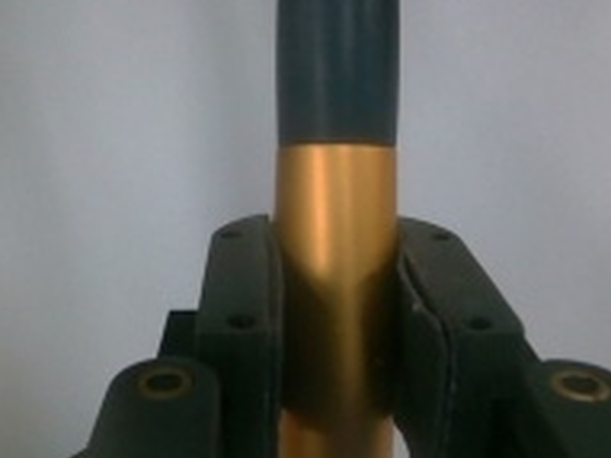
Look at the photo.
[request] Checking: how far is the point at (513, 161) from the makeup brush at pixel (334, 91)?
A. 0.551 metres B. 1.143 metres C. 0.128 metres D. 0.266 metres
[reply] C
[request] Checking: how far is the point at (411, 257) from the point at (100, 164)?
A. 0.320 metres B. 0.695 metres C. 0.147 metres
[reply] C
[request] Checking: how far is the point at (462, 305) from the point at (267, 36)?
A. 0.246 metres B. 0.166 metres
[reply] B
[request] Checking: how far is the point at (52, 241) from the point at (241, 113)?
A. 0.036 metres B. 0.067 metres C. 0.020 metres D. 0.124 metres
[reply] B
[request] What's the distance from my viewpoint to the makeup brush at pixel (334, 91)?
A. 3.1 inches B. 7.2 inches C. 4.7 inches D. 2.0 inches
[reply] A
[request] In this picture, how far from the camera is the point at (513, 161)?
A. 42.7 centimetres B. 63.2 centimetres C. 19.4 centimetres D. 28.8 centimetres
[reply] C
